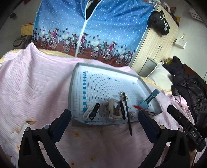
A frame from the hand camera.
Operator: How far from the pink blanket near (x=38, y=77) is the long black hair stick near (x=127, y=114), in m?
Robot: Roughly 0.296 m in a straight line.
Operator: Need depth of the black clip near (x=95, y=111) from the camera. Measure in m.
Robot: It's about 0.204 m away.
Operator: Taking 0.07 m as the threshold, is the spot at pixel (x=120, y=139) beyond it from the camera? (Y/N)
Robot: Y.
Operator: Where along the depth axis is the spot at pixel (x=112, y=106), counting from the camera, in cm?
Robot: Looks like 20.6 cm.
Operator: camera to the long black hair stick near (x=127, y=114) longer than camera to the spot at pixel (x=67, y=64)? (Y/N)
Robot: N.
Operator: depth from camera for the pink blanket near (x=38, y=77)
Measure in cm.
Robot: It's about 19.4 cm away.
